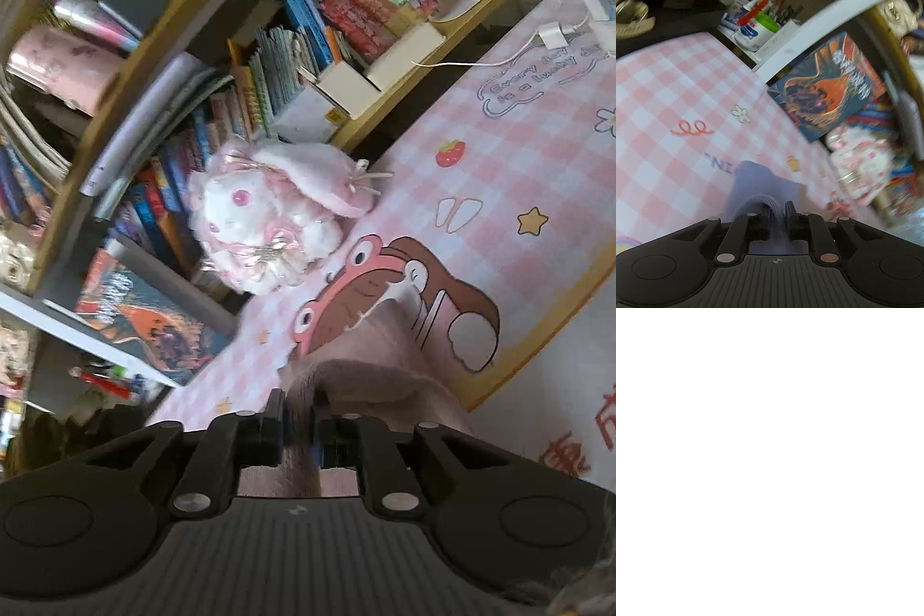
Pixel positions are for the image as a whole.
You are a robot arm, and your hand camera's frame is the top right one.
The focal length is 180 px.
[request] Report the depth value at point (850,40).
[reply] About 29.1 cm.
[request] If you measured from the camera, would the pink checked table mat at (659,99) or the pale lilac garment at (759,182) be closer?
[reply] The pink checked table mat.
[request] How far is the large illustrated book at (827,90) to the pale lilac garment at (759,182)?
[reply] About 25.0 cm.
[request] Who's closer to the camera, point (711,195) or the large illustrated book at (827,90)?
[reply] Point (711,195).
